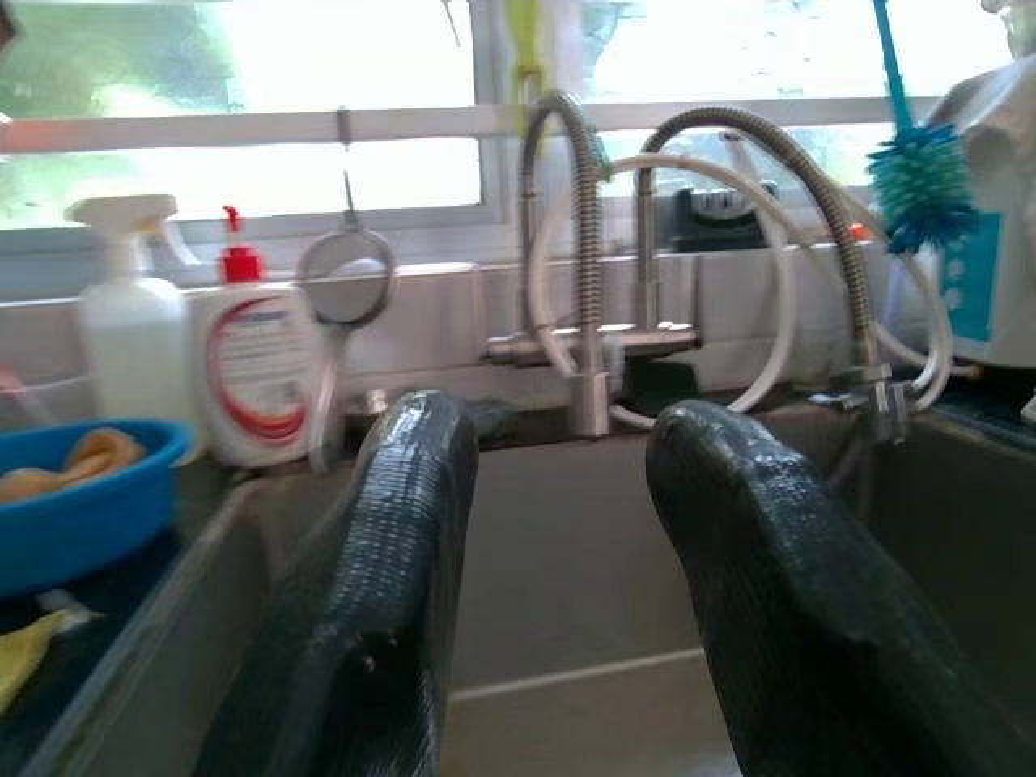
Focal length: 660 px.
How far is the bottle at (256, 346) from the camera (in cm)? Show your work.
Real size ≈ 15.3 cm
Opposite edges: (256, 253), (256, 467)
Size in the image = 467 - 253 = 214 px
Depth = focal length * real size / size in the image = 660 * 15.3 / 214 = 47.2 cm
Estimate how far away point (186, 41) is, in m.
0.552
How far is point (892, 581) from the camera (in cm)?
6.2
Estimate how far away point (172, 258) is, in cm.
47.3
